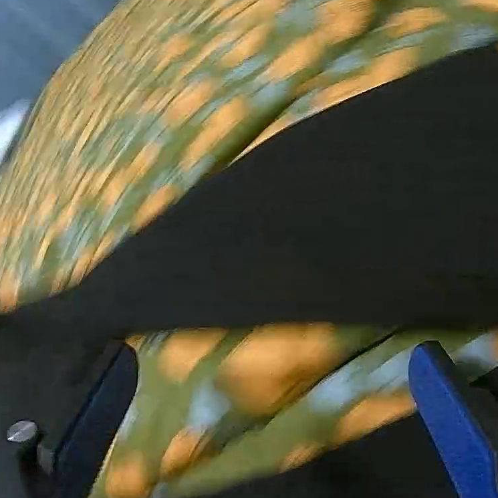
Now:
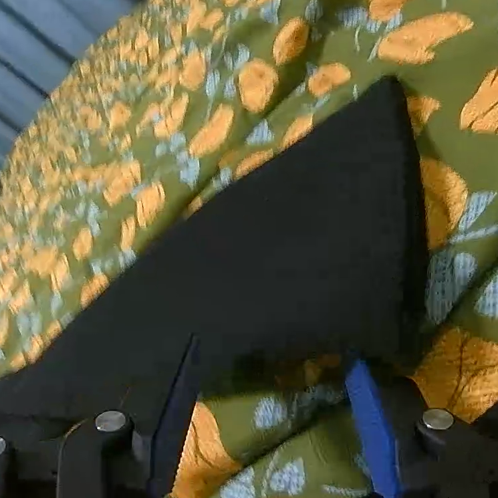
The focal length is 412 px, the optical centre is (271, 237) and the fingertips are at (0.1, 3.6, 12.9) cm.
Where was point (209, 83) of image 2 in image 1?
[287, 15]
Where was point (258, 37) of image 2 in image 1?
out of view
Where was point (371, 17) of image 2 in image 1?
out of view
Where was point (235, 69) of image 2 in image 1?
[317, 3]
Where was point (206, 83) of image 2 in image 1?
[283, 15]
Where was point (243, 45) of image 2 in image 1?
out of view
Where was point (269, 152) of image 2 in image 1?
[362, 83]
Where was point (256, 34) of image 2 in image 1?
out of view
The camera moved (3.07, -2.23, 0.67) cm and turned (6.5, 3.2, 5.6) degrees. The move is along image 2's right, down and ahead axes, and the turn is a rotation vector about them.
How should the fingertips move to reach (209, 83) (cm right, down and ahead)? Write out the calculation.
Same point in image 1: (287, 15)
Lens distortion: too large to triangulate
Depth ≈ 30.8 cm
Right of the camera ≈ -4.9 cm
Down from the camera ≈ -12.2 cm
Offset = (right, down, depth) - fingertips = (-4.9, -12.2, 30.8) - (0.1, 3.6, 12.9) = (-5.0, -15.8, 17.9) cm
Is that point where the fingertips would close? no
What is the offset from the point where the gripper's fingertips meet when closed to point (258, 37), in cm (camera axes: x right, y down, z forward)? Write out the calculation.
Same point in image 1: out of view, so can't triangulate
Depth ≈ 26.2 cm
Right of the camera ≈ -0.9 cm
Down from the camera ≈ -13.9 cm
Offset = (right, down, depth) - fingertips = (-0.9, -13.9, 26.2) - (0.1, 3.6, 12.9) = (-1.0, -17.5, 13.3) cm
Is that point where the fingertips would close? no
